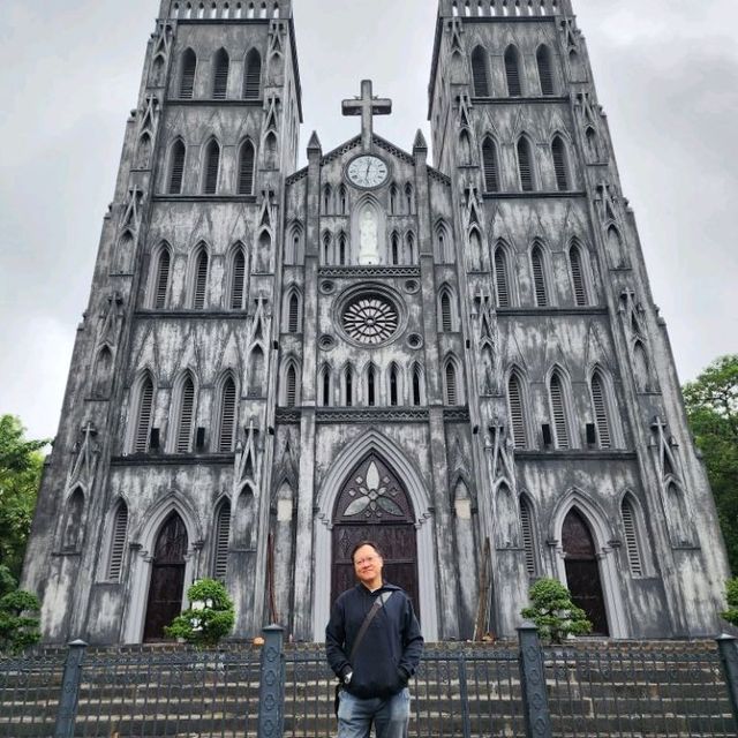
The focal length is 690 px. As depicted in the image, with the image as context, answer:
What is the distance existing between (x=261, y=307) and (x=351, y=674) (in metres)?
15.6

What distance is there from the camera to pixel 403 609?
5.00 m

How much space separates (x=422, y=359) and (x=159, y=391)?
753 centimetres

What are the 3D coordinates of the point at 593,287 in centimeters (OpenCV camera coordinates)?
(682, -247, 2109)

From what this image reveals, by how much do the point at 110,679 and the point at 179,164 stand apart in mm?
18269

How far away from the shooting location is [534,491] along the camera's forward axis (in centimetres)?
1823

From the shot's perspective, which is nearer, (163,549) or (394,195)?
(163,549)

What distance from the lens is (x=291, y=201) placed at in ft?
75.4

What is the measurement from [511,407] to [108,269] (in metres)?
12.5

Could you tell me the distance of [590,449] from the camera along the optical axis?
18859 mm

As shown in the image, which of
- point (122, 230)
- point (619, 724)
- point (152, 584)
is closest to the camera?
point (619, 724)

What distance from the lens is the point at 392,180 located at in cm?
2327

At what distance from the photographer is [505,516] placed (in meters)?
17.1

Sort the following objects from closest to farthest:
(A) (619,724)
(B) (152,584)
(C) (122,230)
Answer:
(A) (619,724), (B) (152,584), (C) (122,230)

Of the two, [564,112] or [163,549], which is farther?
[564,112]

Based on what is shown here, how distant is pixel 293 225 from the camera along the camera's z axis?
22578 mm

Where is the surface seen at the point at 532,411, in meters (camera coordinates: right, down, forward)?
(4.54, 1.17, 19.30)

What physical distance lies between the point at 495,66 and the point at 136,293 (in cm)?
1517

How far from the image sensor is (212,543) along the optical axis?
17.7m

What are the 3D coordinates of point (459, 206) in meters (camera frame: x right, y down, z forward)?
(2.82, -5.05, 21.62)

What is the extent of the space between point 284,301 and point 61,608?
10228mm

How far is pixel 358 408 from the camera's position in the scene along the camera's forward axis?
19.5 m
